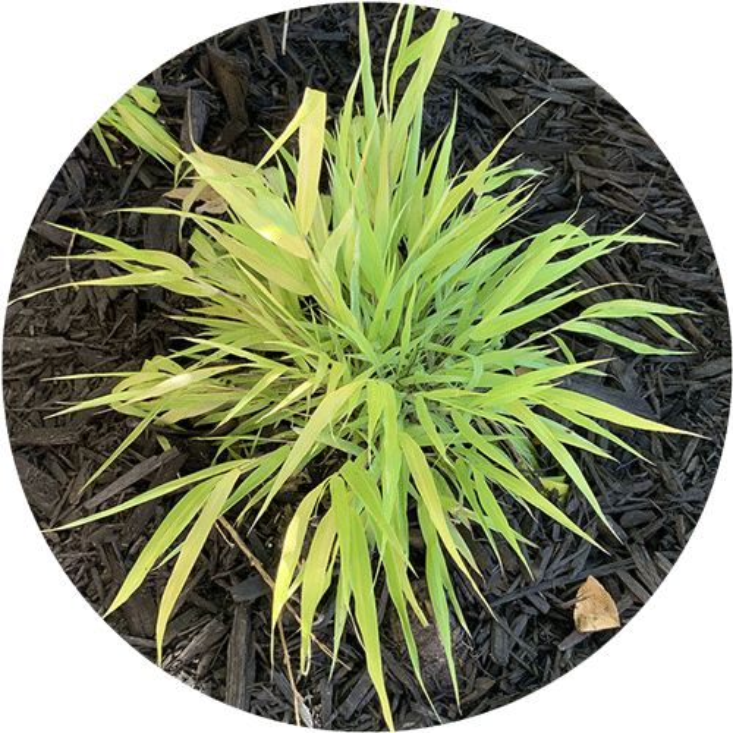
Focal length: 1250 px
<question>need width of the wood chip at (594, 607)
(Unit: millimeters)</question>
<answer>32mm</answer>
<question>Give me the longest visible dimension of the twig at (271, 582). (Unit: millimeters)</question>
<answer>147mm</answer>
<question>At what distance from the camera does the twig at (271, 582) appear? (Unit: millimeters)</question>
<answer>924mm</answer>
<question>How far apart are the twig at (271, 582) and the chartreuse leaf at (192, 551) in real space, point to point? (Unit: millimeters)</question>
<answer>96mm</answer>
